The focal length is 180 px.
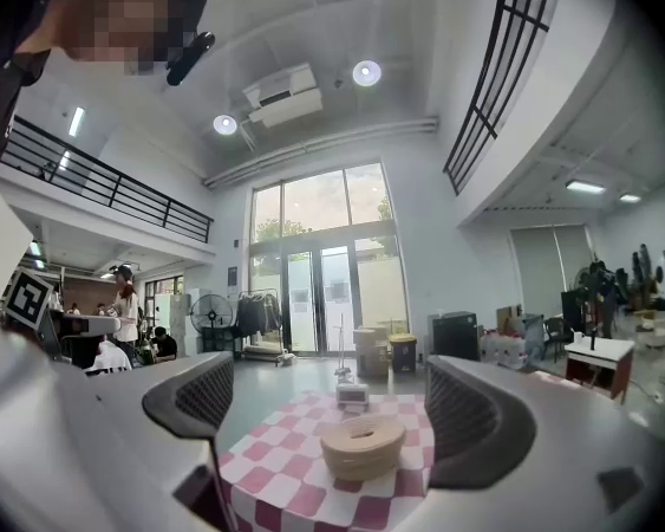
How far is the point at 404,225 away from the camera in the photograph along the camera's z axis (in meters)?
3.27

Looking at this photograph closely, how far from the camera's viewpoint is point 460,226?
296.8cm

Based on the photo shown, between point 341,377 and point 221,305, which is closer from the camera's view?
point 341,377

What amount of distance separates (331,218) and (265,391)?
345.6 centimetres

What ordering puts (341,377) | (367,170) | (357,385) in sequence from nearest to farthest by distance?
(357,385) < (341,377) < (367,170)

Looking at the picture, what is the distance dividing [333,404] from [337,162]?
451.5cm

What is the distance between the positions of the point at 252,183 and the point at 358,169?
2.78m

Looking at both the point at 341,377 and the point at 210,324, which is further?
the point at 210,324

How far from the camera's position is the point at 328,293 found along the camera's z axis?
3.61 meters

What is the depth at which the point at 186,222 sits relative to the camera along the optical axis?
351.8 centimetres

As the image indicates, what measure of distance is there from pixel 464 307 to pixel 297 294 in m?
3.30

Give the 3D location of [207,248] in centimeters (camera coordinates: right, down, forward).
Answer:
(-310.7, -44.3, 386.6)

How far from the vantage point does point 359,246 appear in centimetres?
364.3

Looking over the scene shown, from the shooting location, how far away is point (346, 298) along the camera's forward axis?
351.6 cm

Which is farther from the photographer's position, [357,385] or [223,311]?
[223,311]

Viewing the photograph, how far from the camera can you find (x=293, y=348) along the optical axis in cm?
356.9

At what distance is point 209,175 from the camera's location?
4.24m

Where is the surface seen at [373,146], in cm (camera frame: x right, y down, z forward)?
(98.1, -280.4, 370.4)

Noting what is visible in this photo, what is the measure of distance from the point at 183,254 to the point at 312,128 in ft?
14.35

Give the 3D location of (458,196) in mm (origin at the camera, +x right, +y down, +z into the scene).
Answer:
(2223, -1219, 2683)

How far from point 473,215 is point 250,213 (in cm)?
488.2

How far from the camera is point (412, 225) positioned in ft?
10.62

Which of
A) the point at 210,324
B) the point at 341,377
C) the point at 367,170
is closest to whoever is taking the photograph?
the point at 341,377
